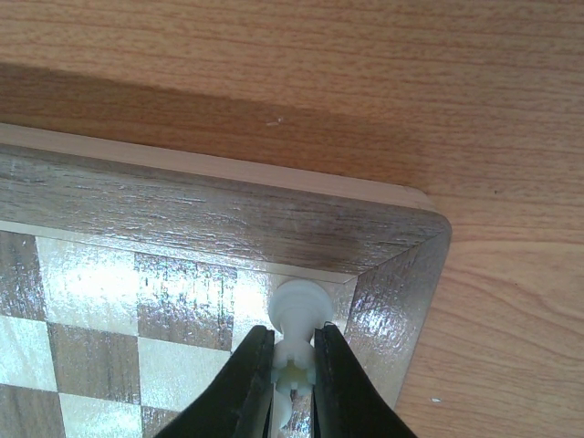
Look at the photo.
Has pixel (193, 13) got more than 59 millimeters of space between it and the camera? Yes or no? Yes.
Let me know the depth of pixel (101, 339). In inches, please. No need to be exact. That's 4 inches.
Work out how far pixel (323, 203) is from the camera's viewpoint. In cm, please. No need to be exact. The camera is 9 centimeters from pixel (323, 203).
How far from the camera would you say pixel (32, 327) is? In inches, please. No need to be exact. I'd estimate 4 inches.
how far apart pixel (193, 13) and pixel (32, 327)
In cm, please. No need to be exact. Straight line: 11 centimeters.
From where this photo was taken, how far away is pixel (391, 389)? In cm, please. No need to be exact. It's 11 centimeters away.
